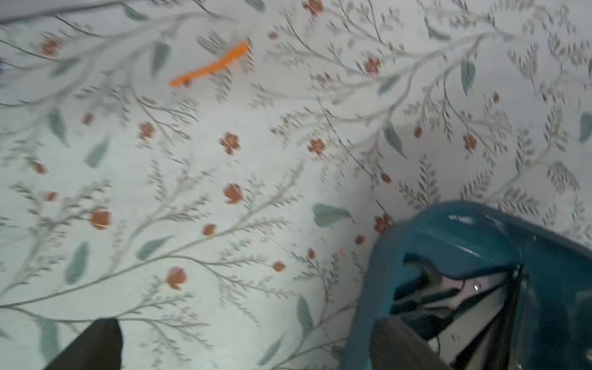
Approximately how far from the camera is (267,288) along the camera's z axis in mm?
247

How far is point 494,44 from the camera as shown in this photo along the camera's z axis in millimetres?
306

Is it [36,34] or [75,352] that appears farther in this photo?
[36,34]

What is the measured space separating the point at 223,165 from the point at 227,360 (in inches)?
5.16

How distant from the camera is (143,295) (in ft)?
0.759

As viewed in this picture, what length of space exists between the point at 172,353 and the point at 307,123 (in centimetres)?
18.8

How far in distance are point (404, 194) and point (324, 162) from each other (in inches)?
2.71

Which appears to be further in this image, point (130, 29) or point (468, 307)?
point (468, 307)

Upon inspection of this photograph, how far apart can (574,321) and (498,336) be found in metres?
0.054

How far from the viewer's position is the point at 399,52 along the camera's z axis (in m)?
0.288

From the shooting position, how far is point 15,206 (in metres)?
0.219

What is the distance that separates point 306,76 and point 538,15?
232 millimetres

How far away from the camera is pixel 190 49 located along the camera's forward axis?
25.4 centimetres

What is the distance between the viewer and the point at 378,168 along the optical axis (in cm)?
27.2

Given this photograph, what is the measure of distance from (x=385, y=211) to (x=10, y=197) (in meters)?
0.285

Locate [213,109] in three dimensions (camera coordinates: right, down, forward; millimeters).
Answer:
(-68, -57, 253)

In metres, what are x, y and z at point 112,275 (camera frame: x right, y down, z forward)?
(-0.134, 0.061, 0.229)

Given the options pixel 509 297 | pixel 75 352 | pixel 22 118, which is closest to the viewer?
pixel 75 352

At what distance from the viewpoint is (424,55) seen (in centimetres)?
29.2

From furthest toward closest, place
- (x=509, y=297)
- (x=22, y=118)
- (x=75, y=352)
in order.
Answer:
(x=509, y=297)
(x=22, y=118)
(x=75, y=352)

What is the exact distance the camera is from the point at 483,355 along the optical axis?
10.56 inches

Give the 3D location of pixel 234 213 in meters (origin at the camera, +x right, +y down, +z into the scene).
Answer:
(-0.049, 0.020, 0.248)

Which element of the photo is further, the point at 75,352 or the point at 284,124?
the point at 284,124
